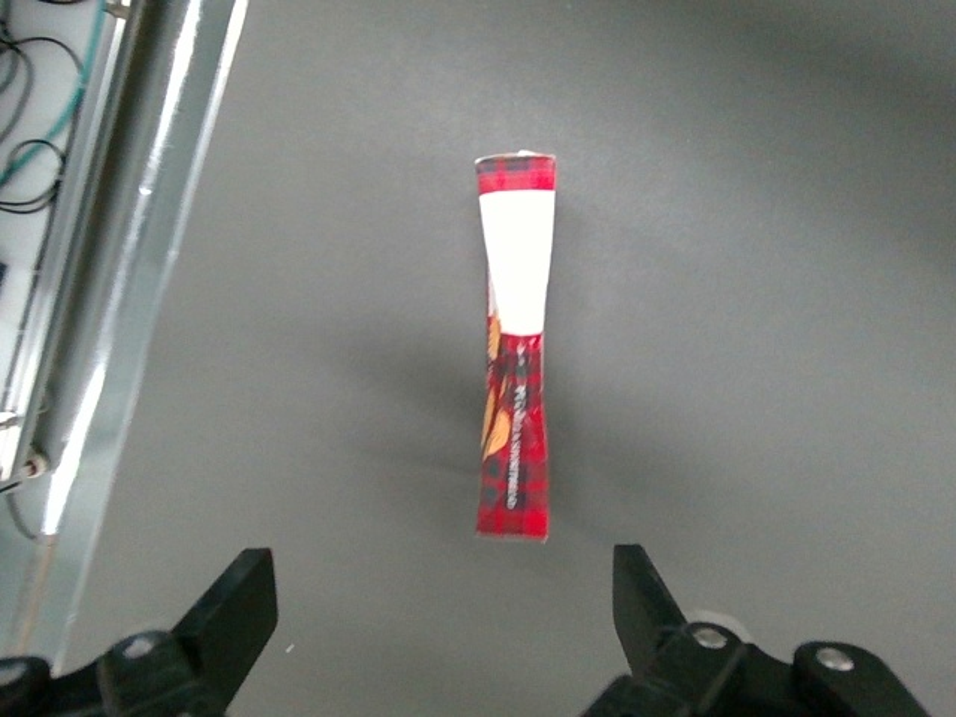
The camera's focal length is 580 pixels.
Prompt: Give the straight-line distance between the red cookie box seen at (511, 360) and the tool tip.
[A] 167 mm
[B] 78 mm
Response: A

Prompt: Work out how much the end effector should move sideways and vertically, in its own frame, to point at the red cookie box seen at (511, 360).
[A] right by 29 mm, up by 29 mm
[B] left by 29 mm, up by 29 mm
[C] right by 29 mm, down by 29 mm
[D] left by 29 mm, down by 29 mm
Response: A

